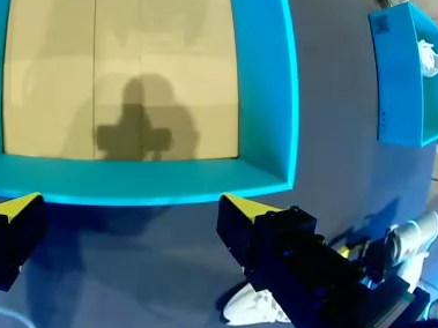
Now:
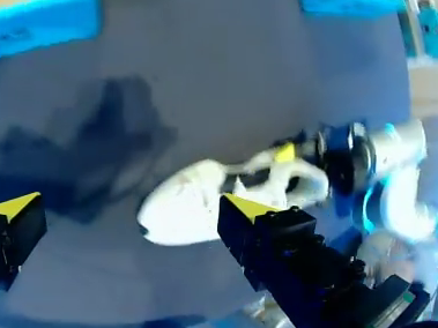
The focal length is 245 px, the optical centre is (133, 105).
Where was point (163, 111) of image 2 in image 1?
hidden
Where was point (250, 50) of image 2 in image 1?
[336, 175]
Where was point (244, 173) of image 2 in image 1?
hidden
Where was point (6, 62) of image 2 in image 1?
hidden
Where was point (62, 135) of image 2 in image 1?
[187, 241]
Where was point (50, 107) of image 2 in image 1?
[182, 219]
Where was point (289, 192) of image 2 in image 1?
hidden
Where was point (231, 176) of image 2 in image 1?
hidden
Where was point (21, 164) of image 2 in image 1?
[140, 259]
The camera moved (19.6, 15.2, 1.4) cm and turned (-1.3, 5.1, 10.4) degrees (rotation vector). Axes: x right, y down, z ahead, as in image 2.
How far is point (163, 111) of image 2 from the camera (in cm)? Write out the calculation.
Match in image 1: hidden, so can't triangulate
Depth ≈ 35.8 cm
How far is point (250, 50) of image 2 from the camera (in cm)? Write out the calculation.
Match in image 1: (336, 175)
Lens distortion: too large to triangulate
Depth ≈ 37.1 cm
